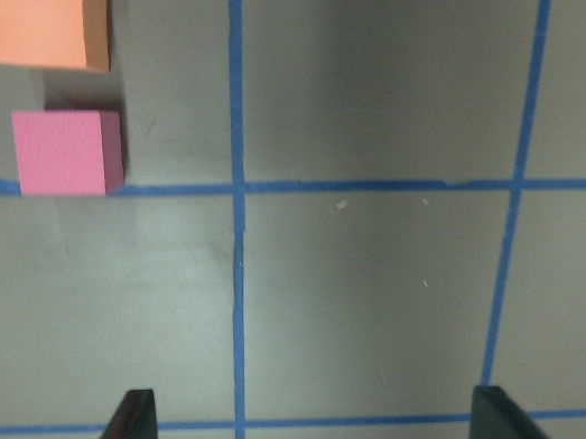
Measured only along the gripper's pointing direction, how far away from the fingertips is the pinkish-red block located at (68, 151)?
1. 0.10 meters
2. 0.22 meters

2. 0.22 meters

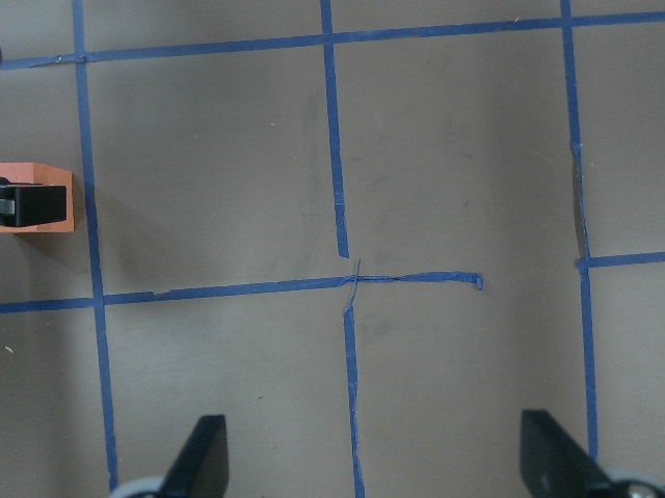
Measured only along the gripper's pointing direction, how far away from the fingertips is the orange block?
1. 0.37 meters
2. 0.25 meters
3. 0.55 meters
4. 0.17 meters

2. 0.25 meters

